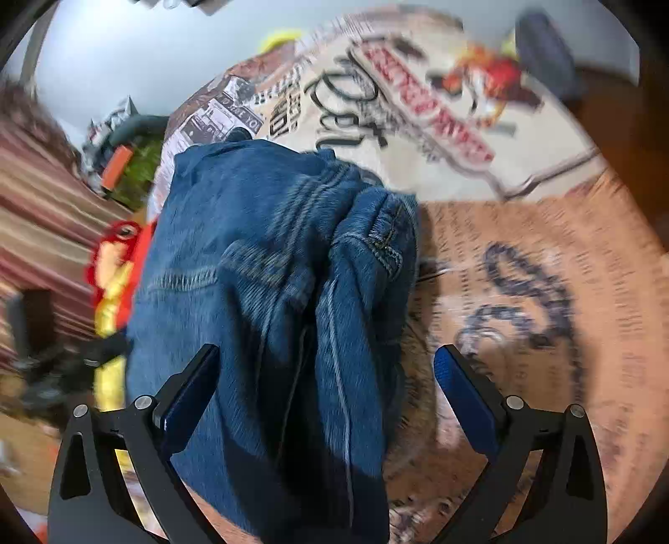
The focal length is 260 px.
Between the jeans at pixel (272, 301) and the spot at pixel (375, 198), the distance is 8 centimeters.
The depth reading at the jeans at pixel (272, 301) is 11 centimeters.
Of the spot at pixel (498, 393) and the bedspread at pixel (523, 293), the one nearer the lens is the spot at pixel (498, 393).
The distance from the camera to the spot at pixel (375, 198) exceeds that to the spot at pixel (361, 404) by 4 centimeters.
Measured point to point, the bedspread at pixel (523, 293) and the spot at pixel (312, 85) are 34 centimeters apart.
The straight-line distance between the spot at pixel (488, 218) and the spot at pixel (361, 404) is 14 centimeters.
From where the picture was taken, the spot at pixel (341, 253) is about 12 centimeters away.
